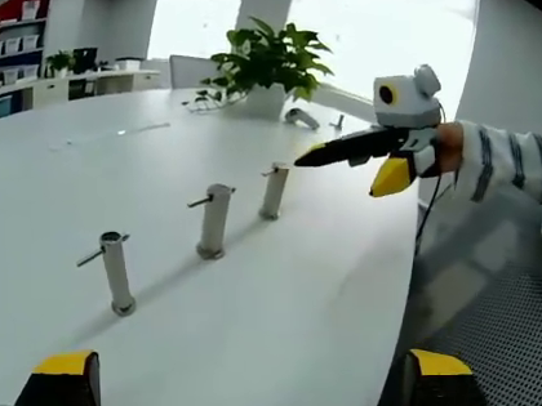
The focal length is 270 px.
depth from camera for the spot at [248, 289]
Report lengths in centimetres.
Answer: 21.6 centimetres
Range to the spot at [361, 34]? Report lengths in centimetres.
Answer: 209.5 centimetres
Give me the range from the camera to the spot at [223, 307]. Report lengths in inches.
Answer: 7.6 inches
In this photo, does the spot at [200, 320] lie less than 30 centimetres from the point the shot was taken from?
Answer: yes
